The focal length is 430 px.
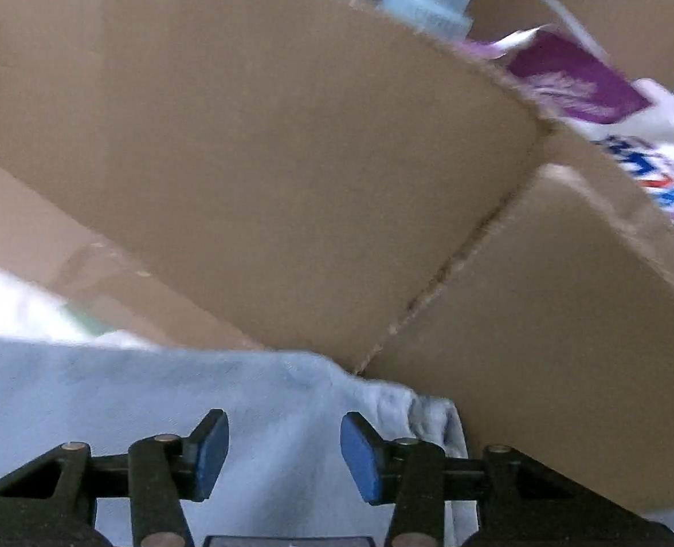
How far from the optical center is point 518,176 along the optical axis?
14.0cm

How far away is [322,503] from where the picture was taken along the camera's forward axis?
0.19 m

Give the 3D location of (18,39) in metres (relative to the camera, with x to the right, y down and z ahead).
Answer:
(-0.194, -0.158, 0.182)

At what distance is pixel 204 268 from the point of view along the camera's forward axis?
0.24m

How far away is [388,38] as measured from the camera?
129 millimetres

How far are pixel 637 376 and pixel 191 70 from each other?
238 mm

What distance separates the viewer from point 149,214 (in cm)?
23.7

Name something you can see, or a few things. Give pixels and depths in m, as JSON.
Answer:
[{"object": "purple packet", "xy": [572, 81], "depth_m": 0.167}]

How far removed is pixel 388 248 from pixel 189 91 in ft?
0.38

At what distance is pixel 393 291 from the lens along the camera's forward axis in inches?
7.84

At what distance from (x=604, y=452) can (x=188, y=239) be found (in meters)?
0.27

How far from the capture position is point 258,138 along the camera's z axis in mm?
177

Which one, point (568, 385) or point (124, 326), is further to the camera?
point (124, 326)

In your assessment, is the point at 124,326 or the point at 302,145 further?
the point at 124,326

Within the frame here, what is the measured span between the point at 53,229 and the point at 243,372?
17.9cm

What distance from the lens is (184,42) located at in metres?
0.16

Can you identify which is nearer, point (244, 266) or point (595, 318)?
point (595, 318)

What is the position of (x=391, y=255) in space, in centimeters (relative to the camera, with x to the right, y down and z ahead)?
(2.4, -0.8, 18.7)
